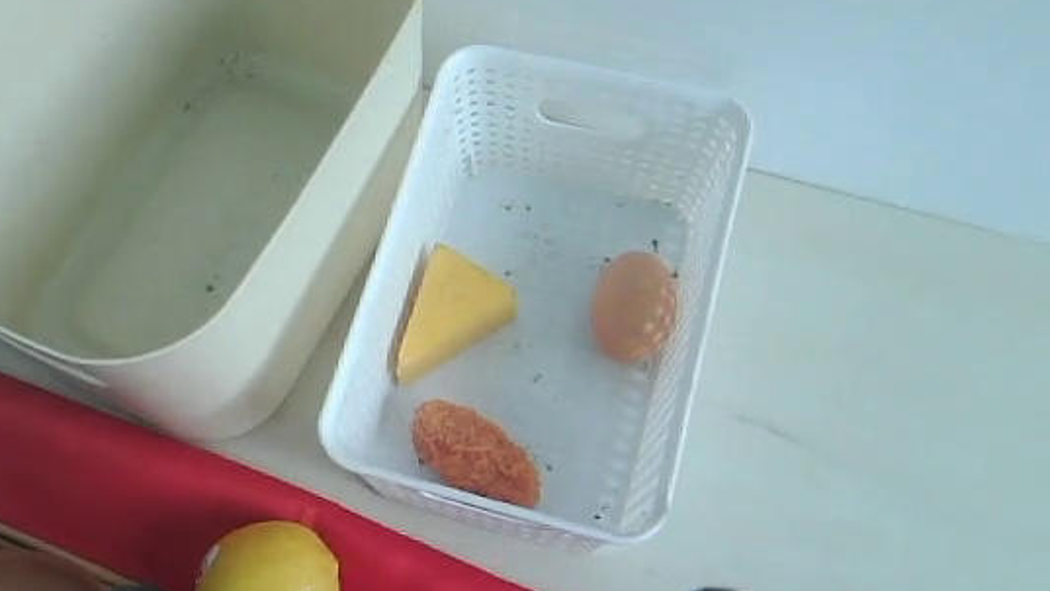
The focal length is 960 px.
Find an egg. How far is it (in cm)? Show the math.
Pixel: (634, 294)
Edges: (634, 253), (634, 363)
Span in pixels = 363 - 253 = 110 px
Physical span ~ 5.4 cm
Depth = focal length * physical span / span in pixels = 960 * 5.4 / 110 = 47.1 cm
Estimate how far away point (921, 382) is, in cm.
48.1
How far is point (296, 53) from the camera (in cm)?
55.9
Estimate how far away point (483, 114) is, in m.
0.496
